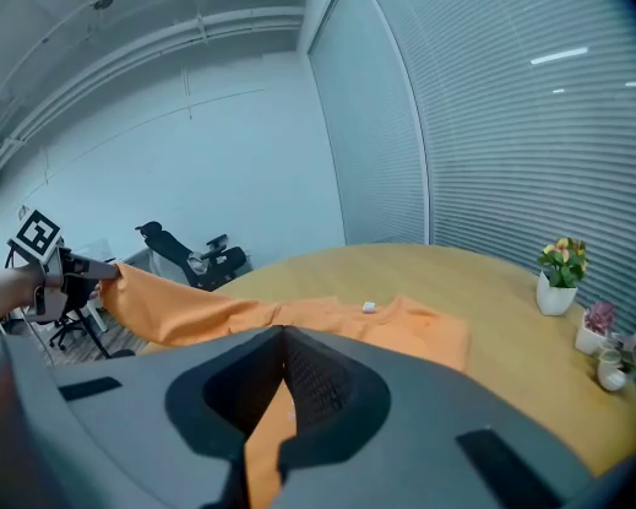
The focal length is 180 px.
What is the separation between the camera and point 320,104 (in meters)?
1.523

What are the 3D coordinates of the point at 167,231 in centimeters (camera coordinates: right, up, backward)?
(-166.1, 23.0, -163.1)

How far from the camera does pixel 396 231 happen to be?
3.917 feet

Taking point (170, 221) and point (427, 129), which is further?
point (170, 221)

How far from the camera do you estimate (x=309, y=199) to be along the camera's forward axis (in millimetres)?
1852

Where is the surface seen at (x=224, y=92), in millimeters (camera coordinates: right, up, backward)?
(-922, 1696, -1350)

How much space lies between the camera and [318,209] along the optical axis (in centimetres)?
189.9

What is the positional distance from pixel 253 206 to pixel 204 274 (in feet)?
2.750

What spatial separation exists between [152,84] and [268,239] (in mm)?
2318

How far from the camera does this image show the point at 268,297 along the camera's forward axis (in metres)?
0.485

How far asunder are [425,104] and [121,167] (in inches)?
108.39

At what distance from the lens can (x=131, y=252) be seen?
154.0cm

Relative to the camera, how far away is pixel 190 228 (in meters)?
1.710

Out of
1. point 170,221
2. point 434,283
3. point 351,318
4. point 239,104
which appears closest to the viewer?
point 351,318

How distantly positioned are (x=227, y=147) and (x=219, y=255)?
3.649 feet

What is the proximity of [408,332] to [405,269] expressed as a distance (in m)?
0.251

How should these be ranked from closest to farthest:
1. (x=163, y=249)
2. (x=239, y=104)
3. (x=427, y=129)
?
(x=427, y=129)
(x=163, y=249)
(x=239, y=104)

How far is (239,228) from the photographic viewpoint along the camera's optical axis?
1848 mm

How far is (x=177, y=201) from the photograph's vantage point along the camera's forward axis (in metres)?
1.574

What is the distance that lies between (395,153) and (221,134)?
1654mm

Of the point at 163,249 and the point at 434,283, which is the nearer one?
the point at 434,283

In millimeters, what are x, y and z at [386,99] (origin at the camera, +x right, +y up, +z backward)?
(424, 854, -834)
